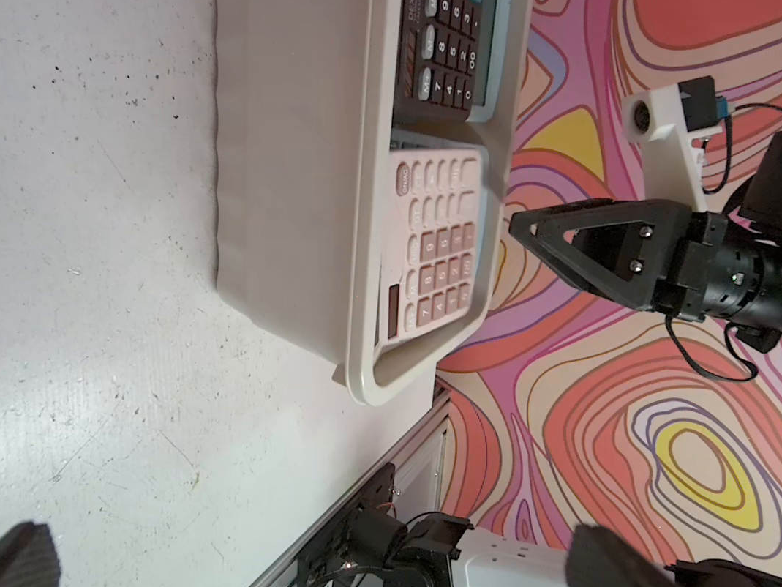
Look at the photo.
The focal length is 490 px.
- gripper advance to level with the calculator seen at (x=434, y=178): 9.9 in.
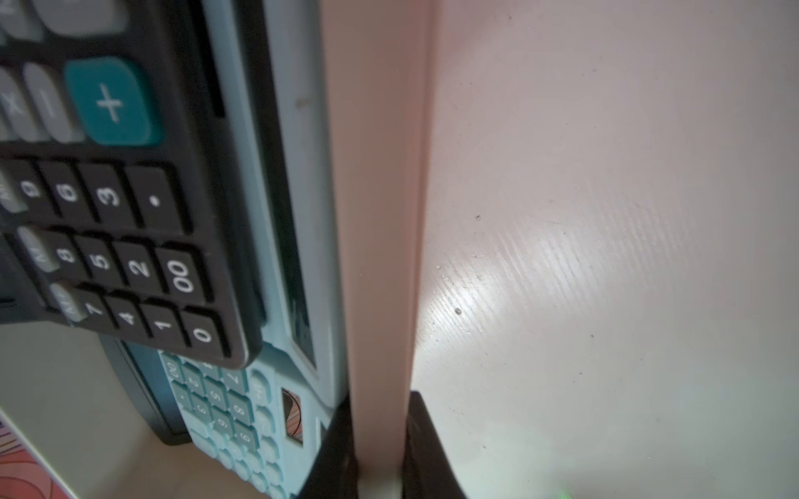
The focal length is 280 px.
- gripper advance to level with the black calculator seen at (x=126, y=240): 0.5 in.
